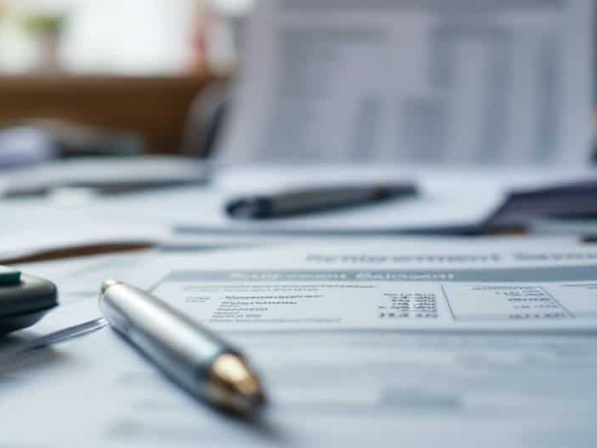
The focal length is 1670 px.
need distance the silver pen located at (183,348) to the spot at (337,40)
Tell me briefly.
Looks like 29.3 in.
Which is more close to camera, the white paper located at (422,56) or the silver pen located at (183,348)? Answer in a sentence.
The silver pen is the nearer one.
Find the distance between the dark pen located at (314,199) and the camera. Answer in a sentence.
I'd say 31.4 in.
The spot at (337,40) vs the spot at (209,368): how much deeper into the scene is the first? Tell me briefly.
About 28.6 in further away.
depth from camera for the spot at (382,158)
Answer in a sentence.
The camera is 43.6 in from the spot at (382,158).
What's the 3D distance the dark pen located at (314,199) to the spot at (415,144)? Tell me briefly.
~13.0 in
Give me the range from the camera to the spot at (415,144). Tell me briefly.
Depth: 43.6 in.
